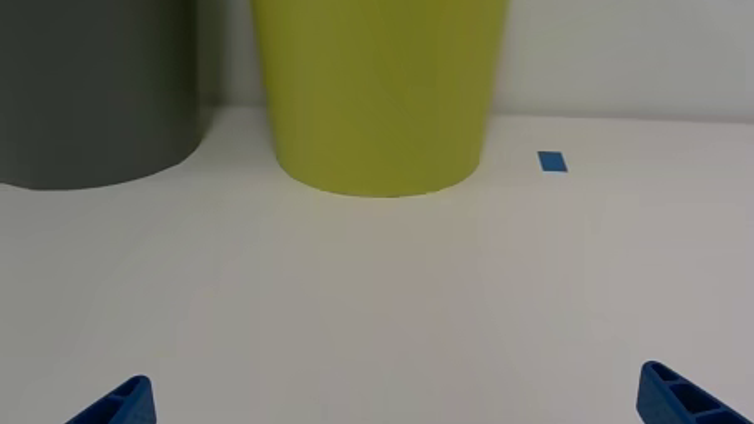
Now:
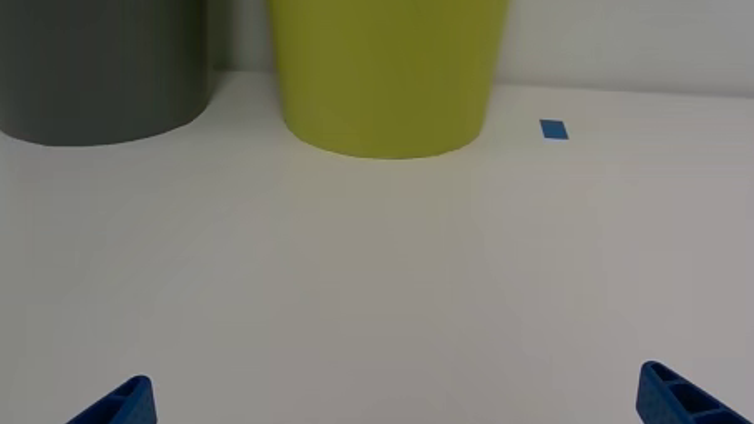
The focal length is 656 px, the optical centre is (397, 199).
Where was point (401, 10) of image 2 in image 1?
[393, 46]
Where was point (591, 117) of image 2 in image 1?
[589, 147]
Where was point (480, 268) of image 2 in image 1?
[479, 311]
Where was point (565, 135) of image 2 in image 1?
[563, 167]
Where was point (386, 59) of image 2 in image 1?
[379, 95]
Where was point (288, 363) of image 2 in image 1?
[280, 419]
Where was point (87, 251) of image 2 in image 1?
[72, 302]
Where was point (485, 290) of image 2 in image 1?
[484, 334]
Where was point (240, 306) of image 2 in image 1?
[230, 358]
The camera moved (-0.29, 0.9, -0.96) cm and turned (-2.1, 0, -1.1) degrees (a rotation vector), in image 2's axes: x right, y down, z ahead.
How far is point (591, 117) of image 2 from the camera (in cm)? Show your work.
Match in image 1: (589, 147)
Lens distortion: small
Without the rotation = (589, 147) rotated by (2.1, 0, 1.1) degrees = (591, 126)
Parallax in y = 126 - 117 = 9 px, too small to triangulate
Depth ~ 54.5 cm
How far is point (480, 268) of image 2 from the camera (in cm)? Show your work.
Match in image 1: (479, 311)
Lens distortion: small
Without the rotation = (479, 311) rotated by (2.1, 0, 1.1) degrees = (477, 288)
Parallax in y = 288 - 268 = 20 px
Pixels from centre = 288 - 199 = 89 px
Depth = (focal length * move down - pixels from centre * move ahead) / parallax = (656 * 0.9 - 89 * (-0.96)) / 20 = (590.4 - (-85.44)) / 20 = 675.84 / 20 = 33.8 cm
